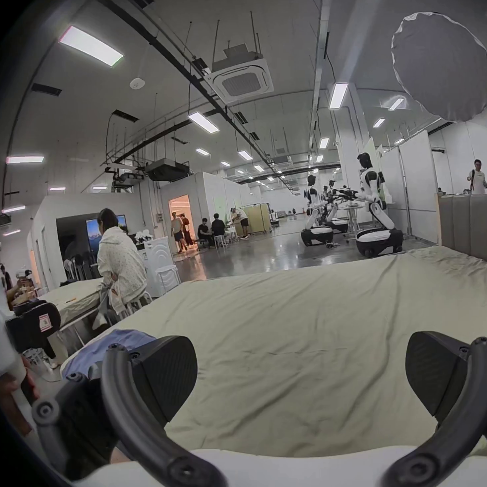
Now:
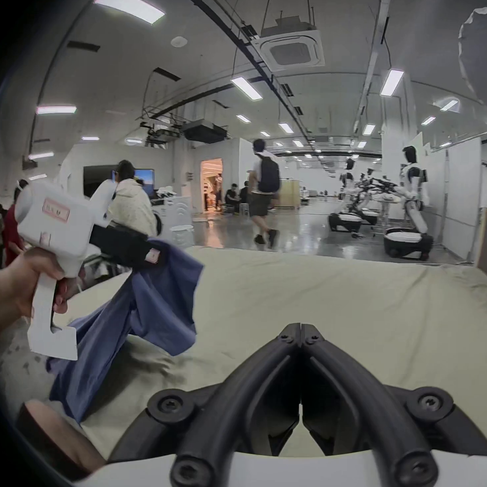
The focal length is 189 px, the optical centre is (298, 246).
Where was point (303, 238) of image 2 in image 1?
[281, 258]
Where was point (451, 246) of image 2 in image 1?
[420, 235]
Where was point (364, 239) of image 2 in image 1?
[338, 247]
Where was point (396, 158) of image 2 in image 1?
[354, 165]
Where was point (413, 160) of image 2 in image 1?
[368, 165]
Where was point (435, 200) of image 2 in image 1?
[397, 196]
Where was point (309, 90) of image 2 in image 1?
[262, 115]
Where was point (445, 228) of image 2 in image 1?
[411, 219]
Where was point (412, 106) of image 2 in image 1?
[361, 113]
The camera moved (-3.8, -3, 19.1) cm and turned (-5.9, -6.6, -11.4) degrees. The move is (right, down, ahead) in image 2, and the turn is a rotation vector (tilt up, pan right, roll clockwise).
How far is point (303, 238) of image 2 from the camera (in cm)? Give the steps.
Same point in image 1: (281, 258)
Lens distortion: small
With the camera's turn undone = (281, 258) rotated by (5.9, 6.6, 11.4) degrees = (303, 237)
Parallax in y = 237 − 238 = -1 px, too small to triangulate
Depth by eye ≈ 362.8 cm
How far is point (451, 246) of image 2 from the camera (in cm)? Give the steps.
Same point in image 1: (420, 235)
Lens distortion: too large to triangulate
Depth by eye ≈ 257.3 cm
